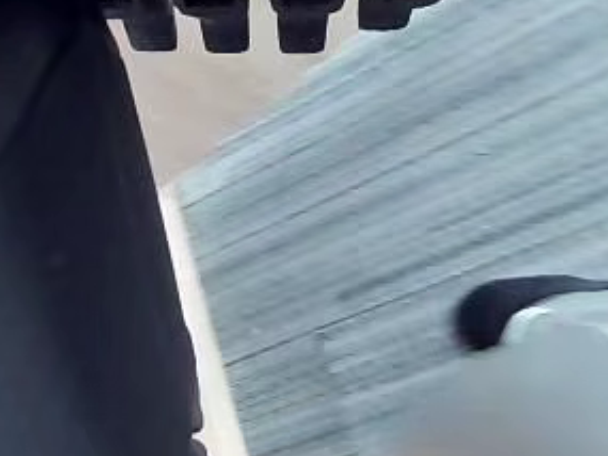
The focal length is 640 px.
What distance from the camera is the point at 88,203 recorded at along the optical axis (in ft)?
0.200

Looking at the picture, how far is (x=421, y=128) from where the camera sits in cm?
64.3

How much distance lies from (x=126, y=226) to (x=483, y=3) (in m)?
0.633

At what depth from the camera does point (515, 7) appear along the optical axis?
0.617 meters

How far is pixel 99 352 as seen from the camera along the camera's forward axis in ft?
0.214

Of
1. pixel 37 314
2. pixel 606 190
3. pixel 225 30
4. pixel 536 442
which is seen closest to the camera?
pixel 37 314

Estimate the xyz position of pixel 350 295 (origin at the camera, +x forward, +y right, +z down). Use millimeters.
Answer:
(658, 44, 64)

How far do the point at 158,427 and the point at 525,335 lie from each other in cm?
17.5

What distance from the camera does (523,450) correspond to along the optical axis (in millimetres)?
190

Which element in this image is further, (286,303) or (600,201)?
(286,303)

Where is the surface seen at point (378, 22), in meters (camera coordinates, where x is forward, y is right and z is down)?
(0.102, 0.012, -0.033)

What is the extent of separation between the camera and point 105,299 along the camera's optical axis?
6.5cm

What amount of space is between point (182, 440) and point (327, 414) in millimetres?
594

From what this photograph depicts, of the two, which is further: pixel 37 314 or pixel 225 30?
pixel 225 30

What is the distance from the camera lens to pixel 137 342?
71 millimetres

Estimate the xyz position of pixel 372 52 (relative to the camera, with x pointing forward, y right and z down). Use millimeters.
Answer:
(667, 72, -185)

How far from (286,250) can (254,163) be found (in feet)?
0.339

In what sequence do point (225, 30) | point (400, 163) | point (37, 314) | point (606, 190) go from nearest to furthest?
point (37, 314) → point (225, 30) → point (606, 190) → point (400, 163)

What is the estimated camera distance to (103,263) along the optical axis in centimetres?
6.4

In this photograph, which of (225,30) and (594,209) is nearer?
(225,30)

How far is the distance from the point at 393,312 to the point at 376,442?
118 mm

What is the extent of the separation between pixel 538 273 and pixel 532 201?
0.207 ft

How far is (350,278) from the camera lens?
0.659m
